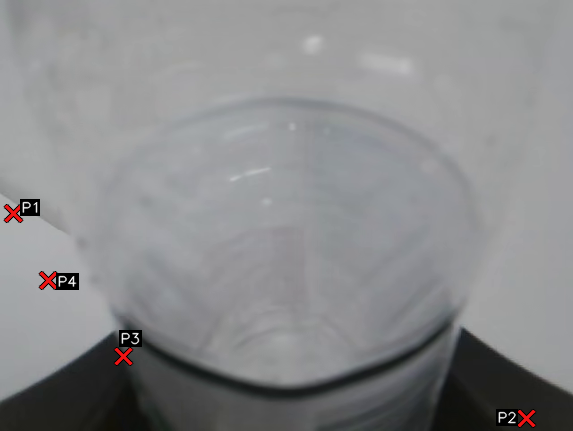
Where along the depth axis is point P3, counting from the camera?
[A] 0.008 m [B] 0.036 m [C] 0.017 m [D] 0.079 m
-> D
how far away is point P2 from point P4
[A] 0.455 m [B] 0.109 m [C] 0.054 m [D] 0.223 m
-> A
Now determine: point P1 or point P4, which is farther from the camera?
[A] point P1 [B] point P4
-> A
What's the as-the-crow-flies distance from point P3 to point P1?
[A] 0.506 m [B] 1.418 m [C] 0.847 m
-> A
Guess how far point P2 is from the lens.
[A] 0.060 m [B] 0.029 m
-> A
